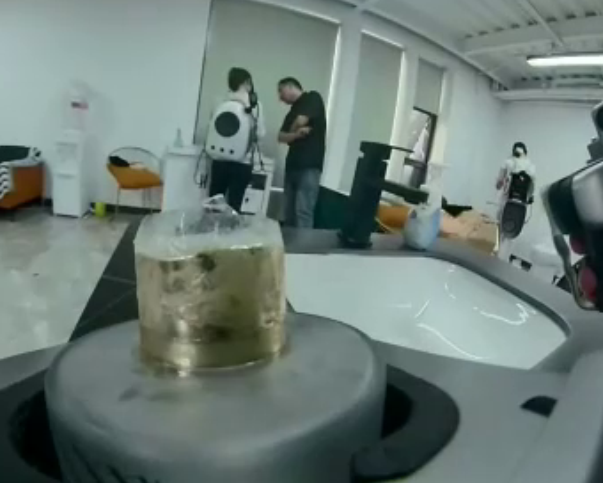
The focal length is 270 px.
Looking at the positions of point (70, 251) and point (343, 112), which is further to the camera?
point (343, 112)

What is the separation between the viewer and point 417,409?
0.346ft

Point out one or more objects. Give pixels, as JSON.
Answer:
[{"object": "upright grey bottle", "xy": [213, 459]}]

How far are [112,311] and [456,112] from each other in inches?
191.22

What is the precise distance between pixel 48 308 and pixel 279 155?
266.9 cm

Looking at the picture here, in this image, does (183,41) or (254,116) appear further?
(183,41)

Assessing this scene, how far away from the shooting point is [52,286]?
1.12 m

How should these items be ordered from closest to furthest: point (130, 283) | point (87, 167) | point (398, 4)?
1. point (130, 283)
2. point (87, 167)
3. point (398, 4)

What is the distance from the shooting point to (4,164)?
1.28m

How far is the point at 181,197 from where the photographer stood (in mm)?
2152

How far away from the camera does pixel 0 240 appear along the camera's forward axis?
1.23 meters

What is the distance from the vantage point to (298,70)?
2.79 metres

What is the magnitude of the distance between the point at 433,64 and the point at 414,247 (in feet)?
14.12

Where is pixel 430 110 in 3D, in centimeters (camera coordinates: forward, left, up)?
(378.9, -201.9, 185.3)

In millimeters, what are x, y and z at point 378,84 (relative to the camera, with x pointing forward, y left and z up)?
(3239, -1104, 1979)

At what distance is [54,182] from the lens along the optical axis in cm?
179.4

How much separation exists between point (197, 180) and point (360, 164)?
187.7cm

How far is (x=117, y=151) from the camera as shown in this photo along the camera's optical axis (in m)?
2.22
